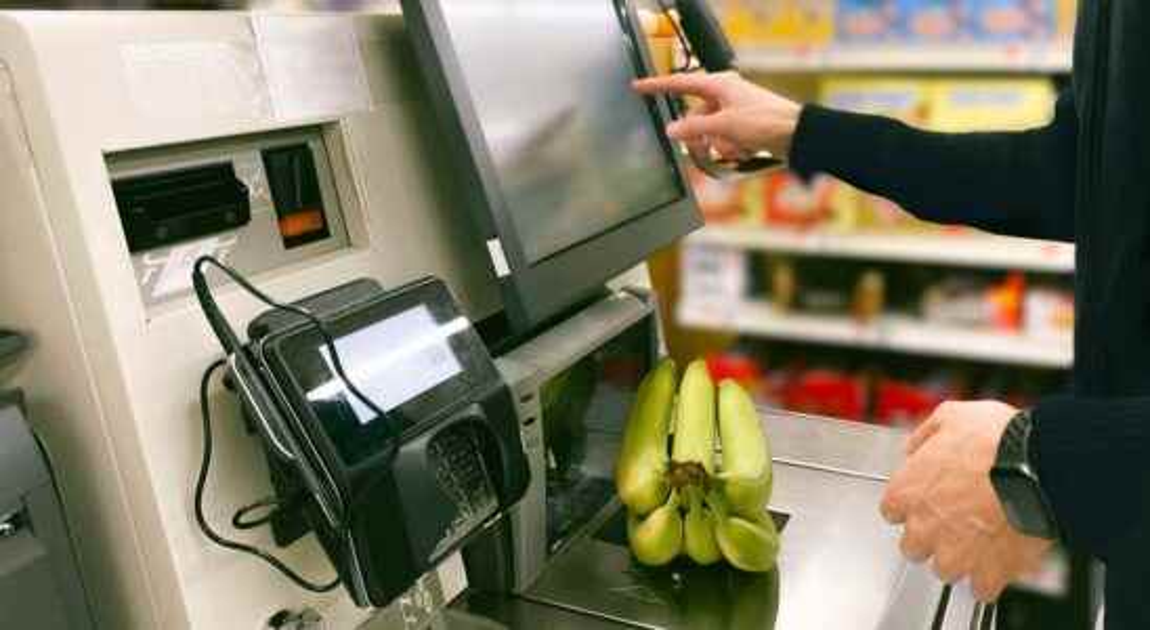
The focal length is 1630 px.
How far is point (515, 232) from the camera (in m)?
1.292
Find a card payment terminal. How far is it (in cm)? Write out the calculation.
Position in the image: (391, 452)
Edge pixels: (324, 292), (437, 561)
Size in pixels = sqrt((437 - 324)^2 + (561 - 292)^2) = 292 px
Actual size ≈ 21.1 cm
Depth = focal length * actual size / size in pixels = 1630 * 21.1 / 292 = 117.8 cm
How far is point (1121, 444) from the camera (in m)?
1.162
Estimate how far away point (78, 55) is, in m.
1.131
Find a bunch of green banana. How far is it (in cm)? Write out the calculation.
Position in the image: (695, 475)
Edge pixels: (668, 360), (716, 561)
Size in pixels = sqrt((716 - 668)^2 + (561 - 360)^2) = 207 px
Actual size ≈ 16.9 cm
Depth = focal length * actual size / size in pixels = 1630 * 16.9 / 207 = 133.1 cm
